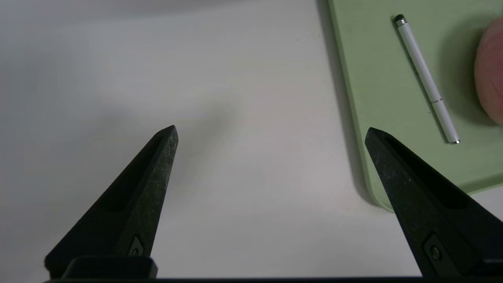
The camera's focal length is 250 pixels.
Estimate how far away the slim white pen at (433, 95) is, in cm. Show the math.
Physical span: about 14.1 cm
Endpoints: (398, 15), (455, 144)
Apparent span = sqrt((455 - 398)^2 + (144 - 15)^2) = 141 px
Distance from the camera = focal length * physical span / apparent span = 250 * 14.1 / 141 = 25.0 cm
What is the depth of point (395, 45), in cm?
25.2
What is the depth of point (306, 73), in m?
0.238
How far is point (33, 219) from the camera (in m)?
0.199
